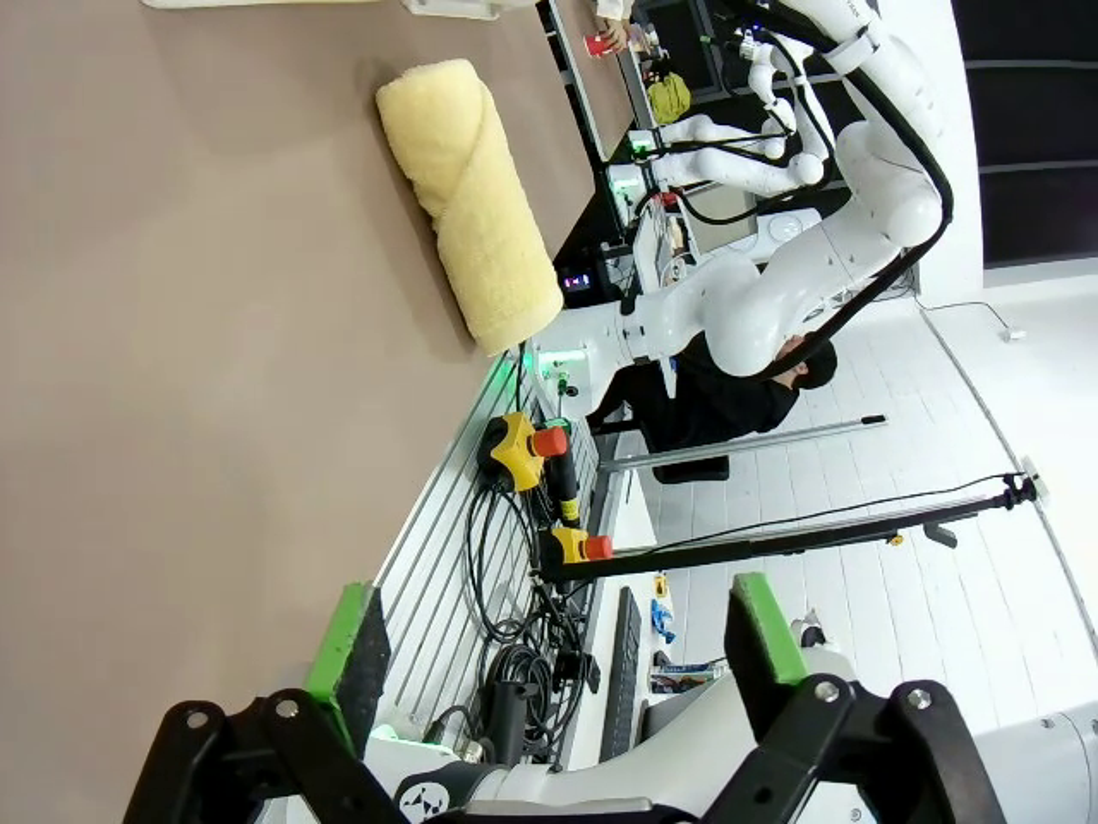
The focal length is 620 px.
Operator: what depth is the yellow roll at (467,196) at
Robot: The depth is 410 millimeters.
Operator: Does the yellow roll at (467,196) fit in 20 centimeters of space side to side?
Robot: yep
